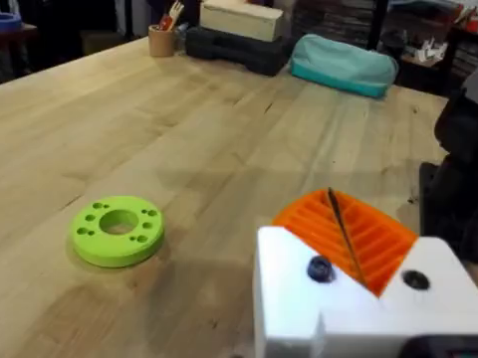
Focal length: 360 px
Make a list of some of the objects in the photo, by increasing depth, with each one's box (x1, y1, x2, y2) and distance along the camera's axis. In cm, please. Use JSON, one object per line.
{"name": "green plastic ring", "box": [71, 196, 163, 268], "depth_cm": 37.2}
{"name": "teal pencil case", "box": [290, 34, 398, 97], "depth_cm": 81.7}
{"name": "wooden cup", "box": [148, 25, 175, 57], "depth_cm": 82.9}
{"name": "beige box", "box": [200, 0, 283, 42], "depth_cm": 83.8}

